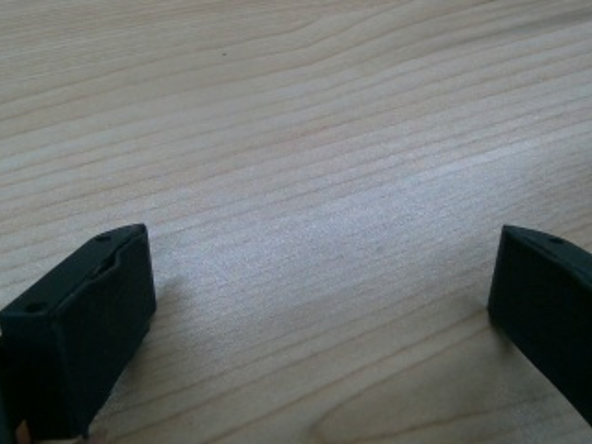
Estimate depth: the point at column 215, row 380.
I'd estimate 9.3 centimeters.
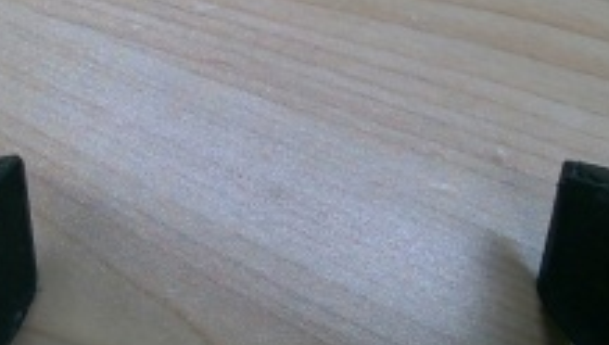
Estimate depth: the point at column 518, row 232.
I'd estimate 11.0 centimeters.
